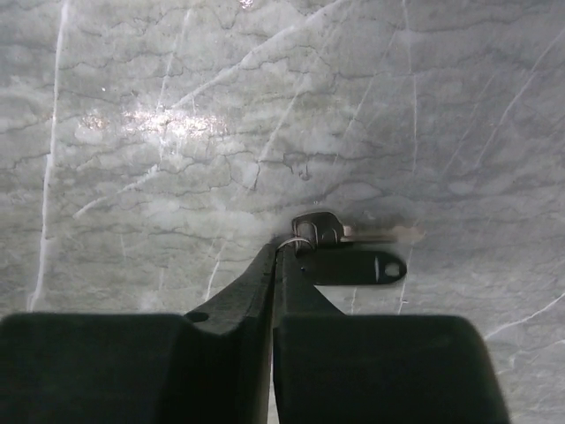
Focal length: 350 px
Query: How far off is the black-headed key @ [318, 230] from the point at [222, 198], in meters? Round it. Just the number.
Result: 0.04
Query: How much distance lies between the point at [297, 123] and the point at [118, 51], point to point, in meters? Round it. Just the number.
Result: 0.06
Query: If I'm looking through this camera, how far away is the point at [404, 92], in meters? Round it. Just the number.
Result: 0.12
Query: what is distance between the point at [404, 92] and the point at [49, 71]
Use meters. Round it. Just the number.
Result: 0.12
